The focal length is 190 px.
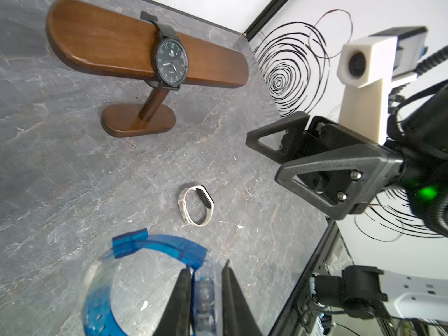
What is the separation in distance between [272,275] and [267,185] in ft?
0.661

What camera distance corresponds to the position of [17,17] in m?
0.230

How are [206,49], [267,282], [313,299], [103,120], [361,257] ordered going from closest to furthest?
[206,49] → [103,120] → [267,282] → [313,299] → [361,257]

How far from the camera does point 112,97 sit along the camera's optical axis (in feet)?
0.955

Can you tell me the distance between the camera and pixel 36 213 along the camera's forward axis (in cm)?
18.9

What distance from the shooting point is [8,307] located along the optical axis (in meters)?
0.157

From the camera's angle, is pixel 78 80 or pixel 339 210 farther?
pixel 78 80

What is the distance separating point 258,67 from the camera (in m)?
0.713

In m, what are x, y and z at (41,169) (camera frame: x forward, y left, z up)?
(0.202, 0.218, -0.002)

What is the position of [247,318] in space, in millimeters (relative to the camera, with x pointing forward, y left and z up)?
(62, -7, -46)

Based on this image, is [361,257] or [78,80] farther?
[361,257]

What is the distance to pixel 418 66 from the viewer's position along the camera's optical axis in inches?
6.80

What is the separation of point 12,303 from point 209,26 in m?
0.680

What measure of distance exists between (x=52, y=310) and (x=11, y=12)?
357 mm

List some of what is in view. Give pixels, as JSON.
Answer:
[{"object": "blue watch", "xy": [165, 243]}]

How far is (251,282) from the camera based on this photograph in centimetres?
37.6

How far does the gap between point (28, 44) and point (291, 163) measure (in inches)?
14.33

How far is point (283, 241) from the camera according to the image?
1.609 feet
